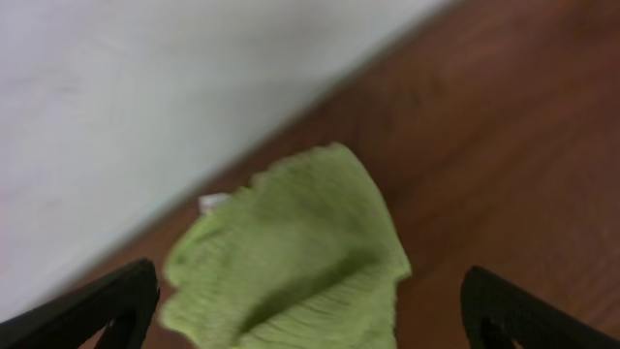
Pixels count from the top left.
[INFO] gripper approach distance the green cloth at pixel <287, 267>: 8.3 centimetres
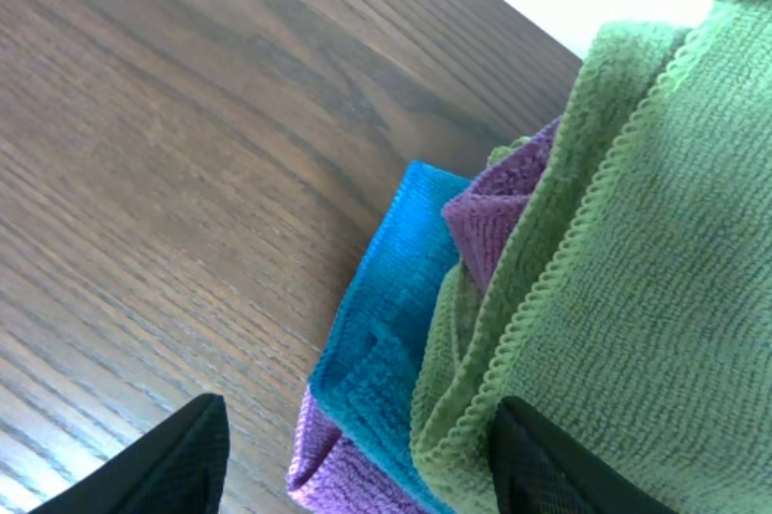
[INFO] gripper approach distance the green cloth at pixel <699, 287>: 1.8 centimetres
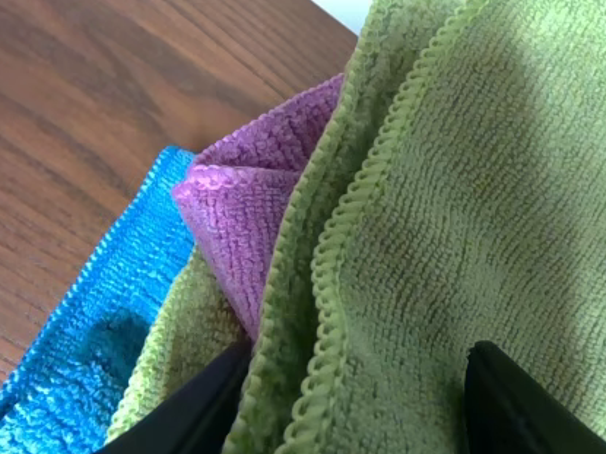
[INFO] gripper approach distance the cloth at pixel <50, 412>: 0.7 centimetres
